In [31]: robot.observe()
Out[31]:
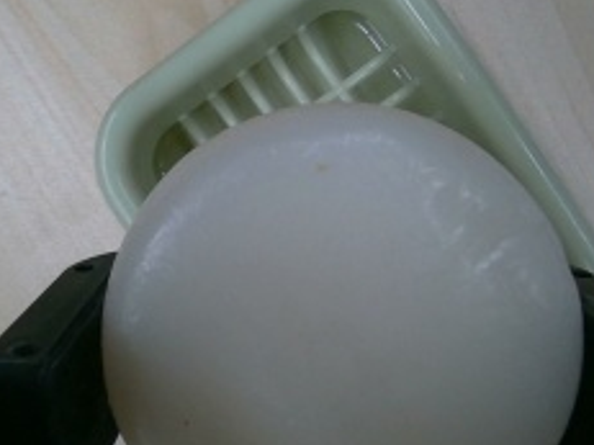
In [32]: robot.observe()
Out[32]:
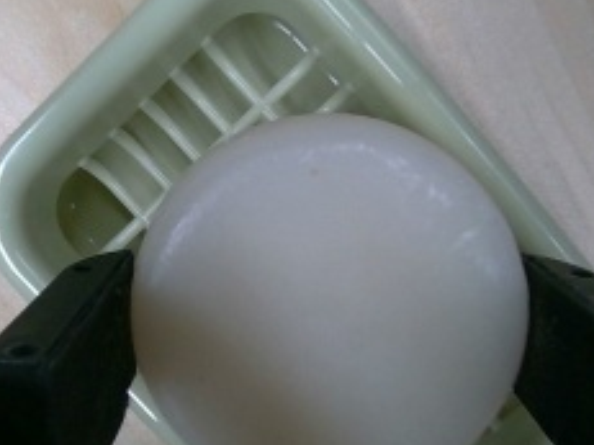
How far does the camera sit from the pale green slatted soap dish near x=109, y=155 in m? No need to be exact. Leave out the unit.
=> 0.12
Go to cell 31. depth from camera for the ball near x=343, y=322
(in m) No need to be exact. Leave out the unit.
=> 0.07
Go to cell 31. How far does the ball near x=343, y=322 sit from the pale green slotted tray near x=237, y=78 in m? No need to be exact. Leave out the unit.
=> 0.08
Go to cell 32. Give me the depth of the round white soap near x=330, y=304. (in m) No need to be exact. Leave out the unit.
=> 0.07
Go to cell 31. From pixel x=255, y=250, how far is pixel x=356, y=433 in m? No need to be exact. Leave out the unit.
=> 0.03
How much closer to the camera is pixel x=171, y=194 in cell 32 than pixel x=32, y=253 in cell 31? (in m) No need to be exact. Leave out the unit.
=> 0.08
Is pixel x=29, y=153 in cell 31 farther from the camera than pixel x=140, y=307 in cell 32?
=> yes
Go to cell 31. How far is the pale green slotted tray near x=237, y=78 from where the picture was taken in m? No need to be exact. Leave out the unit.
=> 0.13
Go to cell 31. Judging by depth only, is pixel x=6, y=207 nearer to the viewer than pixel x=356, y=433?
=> no
